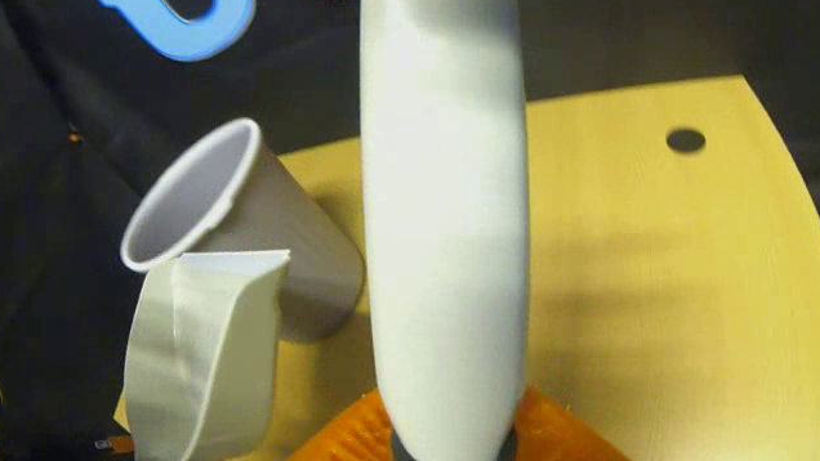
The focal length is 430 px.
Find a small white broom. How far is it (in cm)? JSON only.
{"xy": [445, 229], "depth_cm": 8.3}
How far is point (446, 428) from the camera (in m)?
0.091
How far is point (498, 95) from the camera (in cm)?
8.1
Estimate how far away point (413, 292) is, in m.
0.087
